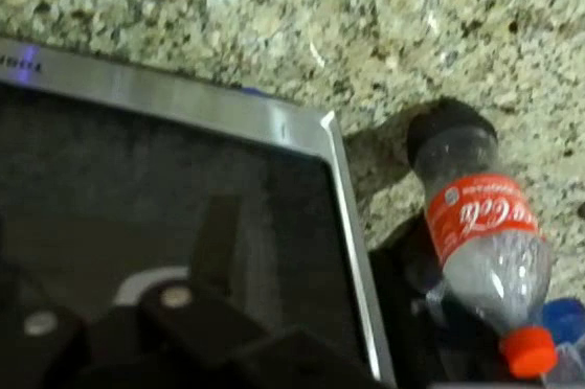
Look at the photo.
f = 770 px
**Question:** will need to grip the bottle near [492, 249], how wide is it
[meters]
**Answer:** 0.070 metres

